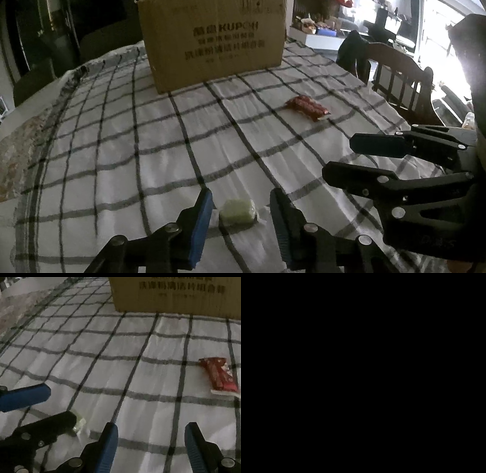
The red snack packet at pixel (220, 375) and the point at (155, 290): which of them is farther from the lens? Format: JSON
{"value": "point at (155, 290)"}
Estimate the distance between the camera and the point at (45, 337). Give it in millimetres. Roughly is fine. Format: JSON
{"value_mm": 329}
Give the depth of the point at (122, 302) relative to the camera. Give it in millimetres. Roughly is fine. Format: JSON
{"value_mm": 308}
How far would I have to move to get from the red snack packet at pixel (220, 375) to the point at (14, 407) in a straight line (millimetres)? Roughly is fine. Format: JSON
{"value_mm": 199}
What's the distance from my viewpoint to the point at (27, 366) (millimetres)? Roughly is fine. Format: JSON
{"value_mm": 278}
Please estimate how far the point at (45, 337) lies from the point at (25, 335). Give it in millimetres. Roughly is fine. Format: JSON
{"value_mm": 73}
Out of the point at (14, 407) and the point at (160, 334), which one is the farther away? Format: JSON
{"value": "point at (160, 334)"}
The point at (27, 366) from the point at (155, 290), distance (millimetres)? Roughly is fine. Format: JSON
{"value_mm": 235}
